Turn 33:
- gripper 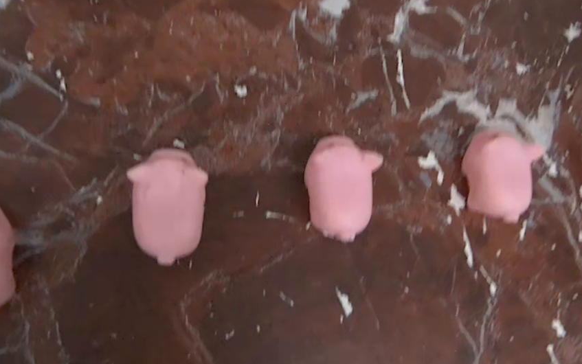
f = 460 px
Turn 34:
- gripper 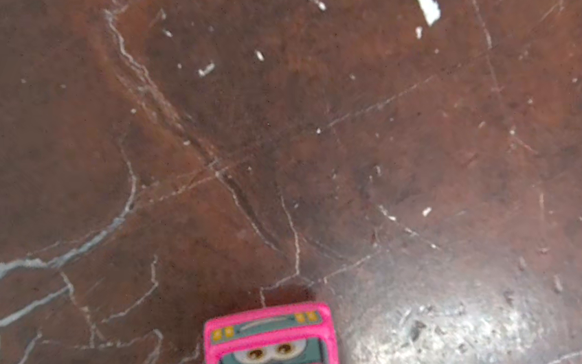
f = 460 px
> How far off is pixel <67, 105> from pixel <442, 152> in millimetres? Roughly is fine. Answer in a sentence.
A straight line from pixel <442, 152> to pixel <67, 105> would be 93 mm long.
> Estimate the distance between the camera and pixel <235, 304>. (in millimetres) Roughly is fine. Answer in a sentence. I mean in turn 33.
From the lens, pixel <235, 304> is about 212 mm away.
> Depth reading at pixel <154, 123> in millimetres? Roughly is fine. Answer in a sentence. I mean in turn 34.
From the lens, pixel <154, 123> is about 112 mm away.
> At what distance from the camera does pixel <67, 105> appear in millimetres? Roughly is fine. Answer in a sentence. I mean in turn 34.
The range from the camera to pixel <67, 105> is 110 mm.
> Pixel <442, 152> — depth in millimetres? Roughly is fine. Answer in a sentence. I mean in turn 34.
Pixel <442, 152> has a depth from the camera of 120 mm.
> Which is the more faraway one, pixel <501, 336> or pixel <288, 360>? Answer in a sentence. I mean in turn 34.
Given pixel <501, 336> and pixel <288, 360>, the farther one from the lens is pixel <501, 336>.
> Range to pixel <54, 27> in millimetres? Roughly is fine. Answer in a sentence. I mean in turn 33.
Pixel <54, 27> appears at a camera distance of 230 mm.
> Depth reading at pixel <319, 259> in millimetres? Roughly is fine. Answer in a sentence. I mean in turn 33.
The depth of pixel <319, 259> is 227 mm.
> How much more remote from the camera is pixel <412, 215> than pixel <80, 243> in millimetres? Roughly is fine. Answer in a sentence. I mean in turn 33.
Along the optical axis, pixel <412, 215> lies beyond pixel <80, 243> by 40 mm.
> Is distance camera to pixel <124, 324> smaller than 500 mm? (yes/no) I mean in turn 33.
Yes
